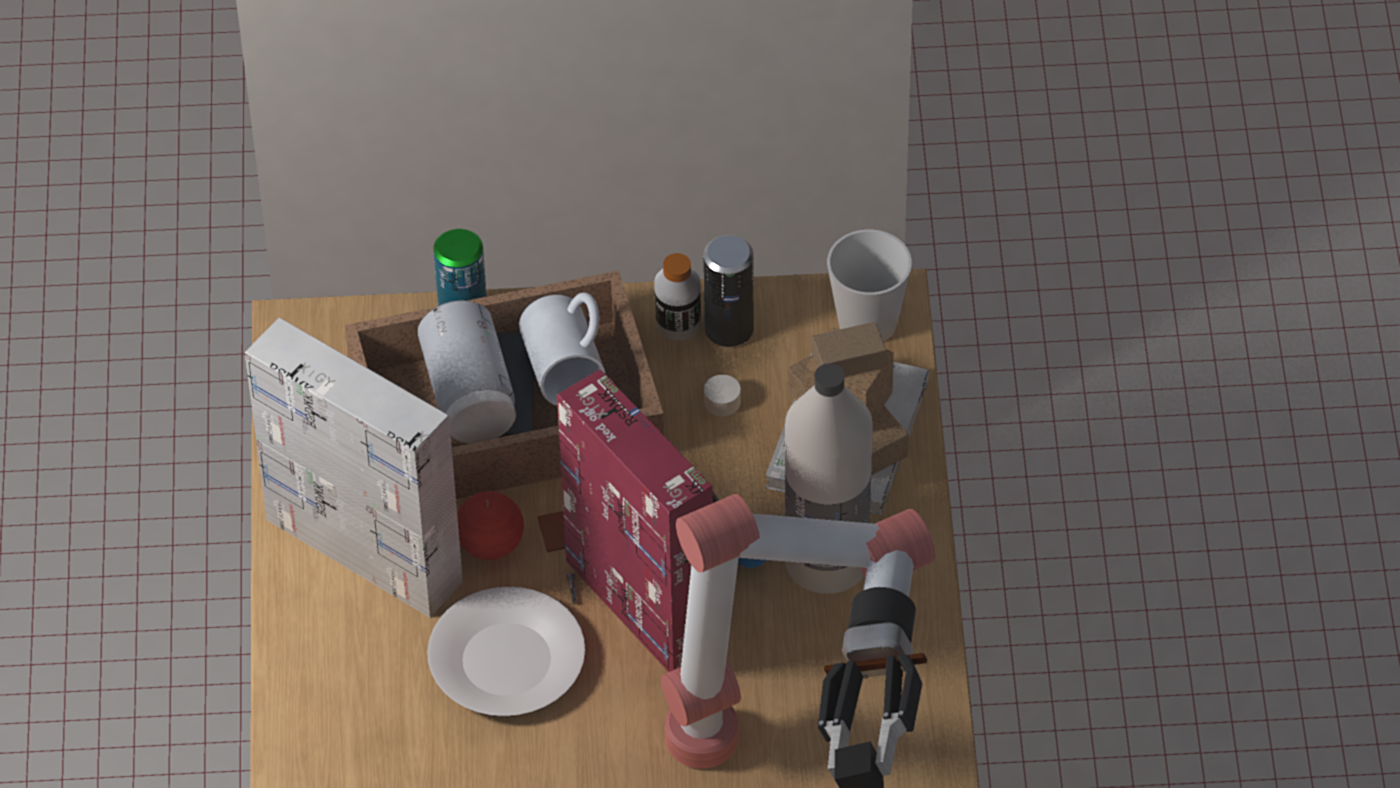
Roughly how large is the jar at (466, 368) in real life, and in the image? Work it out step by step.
True size ≈ 15.1 cm
Opposite edges: (448, 303), (486, 439)
Size in the image = sqrt((486 - 448)^2 + (439 - 303)^2) = 141 px
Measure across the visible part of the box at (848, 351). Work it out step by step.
True size ≈ 7.4 cm
Opposite edges: (814, 359), (883, 343)
Size in the image = sqrt((883 - 814)^2 + (359 - 343)^2) = 71 px
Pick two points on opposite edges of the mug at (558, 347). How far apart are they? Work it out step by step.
True size ≈ 7.5 cm
Opposite edges: (530, 358), (595, 335)
Size in the image = sqrt((595 - 530)^2 + (358 - 335)^2) = 69 px
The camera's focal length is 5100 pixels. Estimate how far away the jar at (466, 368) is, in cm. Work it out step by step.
Distance = focal length * true size / size in the image = 5100 * 15.1 / 141 = 546.2 cm
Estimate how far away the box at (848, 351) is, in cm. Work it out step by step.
Distance = focal length * true size / size in the image = 5100 * 7.4 / 71 = 531.5 cm
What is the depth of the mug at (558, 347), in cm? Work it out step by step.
Distance = focal length * true size / size in the image = 5100 * 7.5 / 69 = 554.3 cm
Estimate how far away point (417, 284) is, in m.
6.085
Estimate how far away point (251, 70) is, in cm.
577.0
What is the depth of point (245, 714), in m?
6.227
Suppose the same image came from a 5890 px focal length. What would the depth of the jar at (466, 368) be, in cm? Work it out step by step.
Distance = focal length * true size / size in the image = 5890 * 15.1 / 141 = 630.8 cm
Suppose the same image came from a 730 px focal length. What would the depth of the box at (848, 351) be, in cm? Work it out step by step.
Distance = focal length * true size / size in the image = 730 * 7.4 / 71 = 76.1 cm
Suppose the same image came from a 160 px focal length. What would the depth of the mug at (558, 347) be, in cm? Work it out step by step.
Distance = focal length * true size / size in the image = 160 * 7.5 / 69 = 17.4 cm
